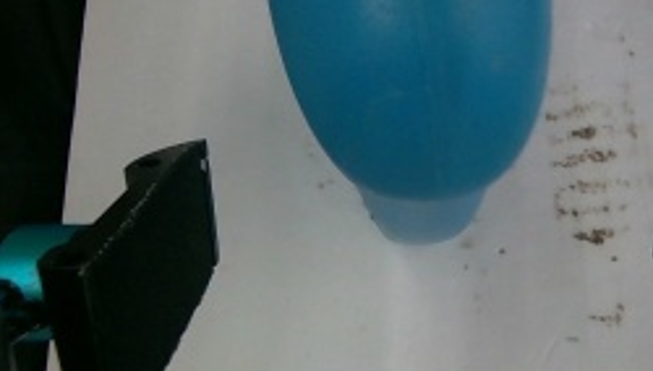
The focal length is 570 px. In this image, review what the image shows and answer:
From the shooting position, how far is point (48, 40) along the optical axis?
31.2 cm

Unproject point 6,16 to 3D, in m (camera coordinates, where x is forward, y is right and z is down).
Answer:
(0.308, -0.169, -0.090)

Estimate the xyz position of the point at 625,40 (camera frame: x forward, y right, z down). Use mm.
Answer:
(247, 139, -67)

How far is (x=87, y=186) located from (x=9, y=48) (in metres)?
0.095

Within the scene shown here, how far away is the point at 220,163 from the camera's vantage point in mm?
267

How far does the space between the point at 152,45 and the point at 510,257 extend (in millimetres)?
197

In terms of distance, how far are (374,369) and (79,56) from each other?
8.67 inches

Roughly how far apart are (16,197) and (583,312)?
26.6cm

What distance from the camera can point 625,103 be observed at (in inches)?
9.54

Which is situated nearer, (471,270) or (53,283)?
(53,283)

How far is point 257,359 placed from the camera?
25.1 cm

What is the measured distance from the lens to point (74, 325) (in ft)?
0.227

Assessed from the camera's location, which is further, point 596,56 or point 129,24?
point 129,24

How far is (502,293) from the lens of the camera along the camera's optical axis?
23.8cm

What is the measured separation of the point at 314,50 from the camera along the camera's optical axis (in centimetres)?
9.6

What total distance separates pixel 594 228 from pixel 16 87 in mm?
289

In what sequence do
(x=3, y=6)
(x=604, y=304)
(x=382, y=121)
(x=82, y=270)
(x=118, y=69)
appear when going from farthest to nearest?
(x=3, y=6), (x=118, y=69), (x=604, y=304), (x=382, y=121), (x=82, y=270)

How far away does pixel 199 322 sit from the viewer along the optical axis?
25.7cm

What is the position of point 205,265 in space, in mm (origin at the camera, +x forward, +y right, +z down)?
(106, -21, 14)

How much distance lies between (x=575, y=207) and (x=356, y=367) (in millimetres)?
115

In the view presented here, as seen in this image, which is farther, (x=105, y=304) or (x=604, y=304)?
(x=604, y=304)

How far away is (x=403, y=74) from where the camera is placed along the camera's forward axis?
0.300 ft

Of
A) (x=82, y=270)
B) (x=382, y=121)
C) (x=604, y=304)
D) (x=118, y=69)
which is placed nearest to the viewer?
(x=82, y=270)
